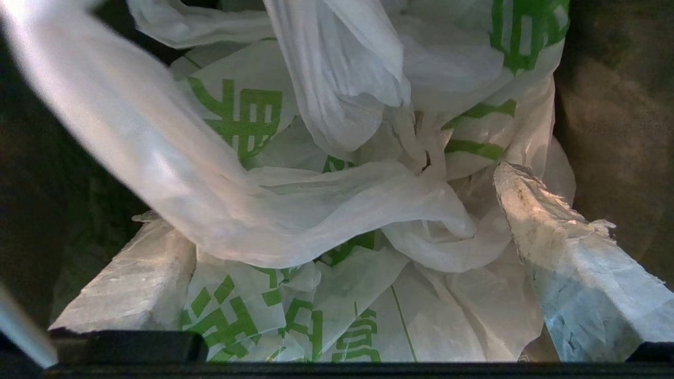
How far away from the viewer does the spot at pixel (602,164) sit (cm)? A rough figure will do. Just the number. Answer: 15
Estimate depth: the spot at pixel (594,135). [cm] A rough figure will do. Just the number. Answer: 15
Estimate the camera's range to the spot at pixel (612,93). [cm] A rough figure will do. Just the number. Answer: 13
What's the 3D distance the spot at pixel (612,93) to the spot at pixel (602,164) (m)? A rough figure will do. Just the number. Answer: 0.03
